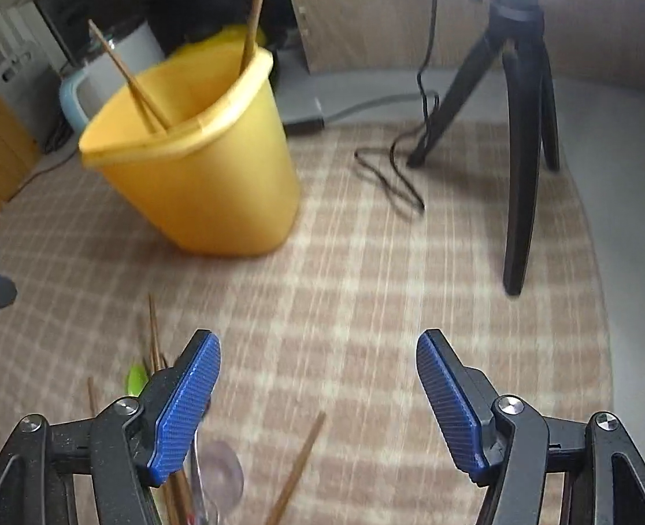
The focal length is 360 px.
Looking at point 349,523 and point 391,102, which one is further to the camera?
point 391,102

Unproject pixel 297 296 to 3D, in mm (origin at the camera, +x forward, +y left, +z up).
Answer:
(270, 19, -25)

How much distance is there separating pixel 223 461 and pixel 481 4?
0.520m

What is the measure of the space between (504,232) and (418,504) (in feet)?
0.680

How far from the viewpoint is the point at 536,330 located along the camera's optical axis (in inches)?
8.33

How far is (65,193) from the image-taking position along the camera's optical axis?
0.450m

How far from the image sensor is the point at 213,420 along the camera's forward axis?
231 mm

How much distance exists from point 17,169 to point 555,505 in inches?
36.93

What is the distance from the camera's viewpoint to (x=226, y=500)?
0.197 meters

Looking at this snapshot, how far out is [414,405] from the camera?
0.209m

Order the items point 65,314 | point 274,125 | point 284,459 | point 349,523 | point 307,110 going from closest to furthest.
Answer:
point 349,523
point 284,459
point 274,125
point 65,314
point 307,110

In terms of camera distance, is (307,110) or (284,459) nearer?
(284,459)

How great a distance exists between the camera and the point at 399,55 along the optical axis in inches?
15.62

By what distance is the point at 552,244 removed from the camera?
0.239 metres

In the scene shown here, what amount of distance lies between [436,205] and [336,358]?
148 mm

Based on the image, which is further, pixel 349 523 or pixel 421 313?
pixel 421 313

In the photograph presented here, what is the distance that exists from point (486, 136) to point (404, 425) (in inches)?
10.80

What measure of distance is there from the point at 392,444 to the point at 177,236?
0.762ft

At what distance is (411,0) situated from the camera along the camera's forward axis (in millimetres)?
331

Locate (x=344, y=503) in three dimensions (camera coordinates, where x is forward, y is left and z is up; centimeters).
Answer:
(18.4, -1.4, -14.9)

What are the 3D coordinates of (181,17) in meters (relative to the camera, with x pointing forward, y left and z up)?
(0.498, 0.257, 0.441)

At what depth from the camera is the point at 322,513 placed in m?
0.183

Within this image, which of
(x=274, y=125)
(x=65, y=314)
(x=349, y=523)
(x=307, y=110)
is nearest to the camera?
(x=349, y=523)
